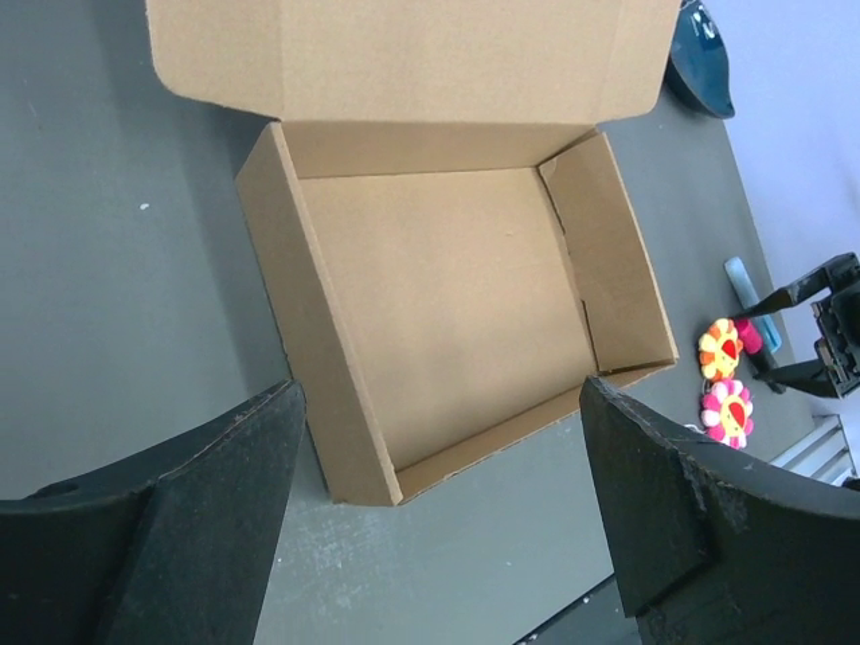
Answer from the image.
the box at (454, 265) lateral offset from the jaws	0.9 cm right
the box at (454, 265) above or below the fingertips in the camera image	above
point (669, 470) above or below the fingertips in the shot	below
